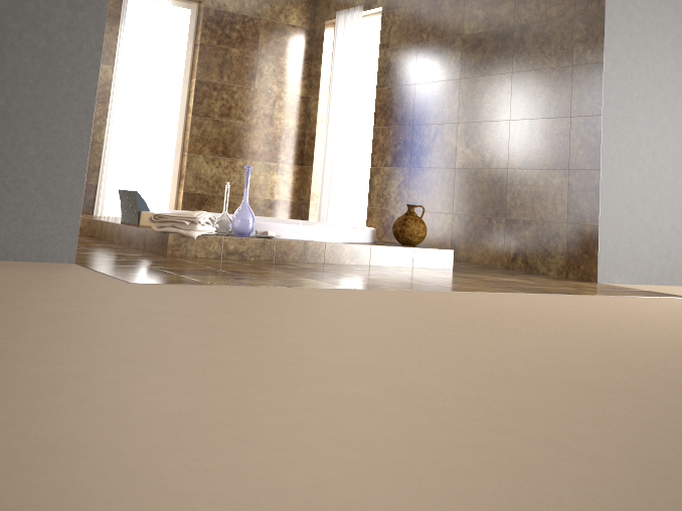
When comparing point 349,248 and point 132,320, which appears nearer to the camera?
point 132,320

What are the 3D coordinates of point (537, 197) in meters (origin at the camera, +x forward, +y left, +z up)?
(6.16, -1.37, 0.40)

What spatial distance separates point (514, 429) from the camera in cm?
157

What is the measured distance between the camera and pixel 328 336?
7.95ft

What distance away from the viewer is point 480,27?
666cm

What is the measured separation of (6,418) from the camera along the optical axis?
134cm

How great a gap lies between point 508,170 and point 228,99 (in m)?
3.16

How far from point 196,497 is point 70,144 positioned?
3023 mm

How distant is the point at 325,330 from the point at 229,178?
6086 mm

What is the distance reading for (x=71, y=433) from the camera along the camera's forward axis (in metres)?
1.30

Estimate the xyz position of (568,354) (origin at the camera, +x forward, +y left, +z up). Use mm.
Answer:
(2484, -615, -256)

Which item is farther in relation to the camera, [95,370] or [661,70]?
[661,70]

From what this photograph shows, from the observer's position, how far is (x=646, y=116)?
232 inches

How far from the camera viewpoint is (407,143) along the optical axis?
742 cm

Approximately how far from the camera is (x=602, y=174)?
5.70 meters

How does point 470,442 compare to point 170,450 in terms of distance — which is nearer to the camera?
point 170,450

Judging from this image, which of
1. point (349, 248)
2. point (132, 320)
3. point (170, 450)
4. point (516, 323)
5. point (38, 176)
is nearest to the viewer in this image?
point (170, 450)

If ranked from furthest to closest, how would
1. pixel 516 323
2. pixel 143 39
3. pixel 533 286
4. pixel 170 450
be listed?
pixel 143 39
pixel 533 286
pixel 516 323
pixel 170 450

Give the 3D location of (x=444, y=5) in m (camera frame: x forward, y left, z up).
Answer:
(7.04, -0.87, 2.06)

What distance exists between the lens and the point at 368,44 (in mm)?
8716

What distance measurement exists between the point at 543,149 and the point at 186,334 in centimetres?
436

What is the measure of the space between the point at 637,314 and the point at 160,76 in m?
5.39

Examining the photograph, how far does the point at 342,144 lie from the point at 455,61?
166 cm
